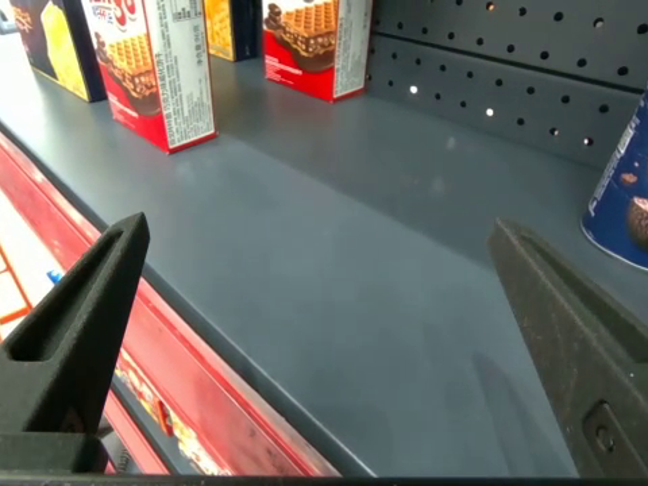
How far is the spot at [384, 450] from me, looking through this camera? 15.3 centimeters
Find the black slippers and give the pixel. I don't see the black slippers anywhere in the frame.
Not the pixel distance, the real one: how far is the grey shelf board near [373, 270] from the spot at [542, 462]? 10.0 centimeters
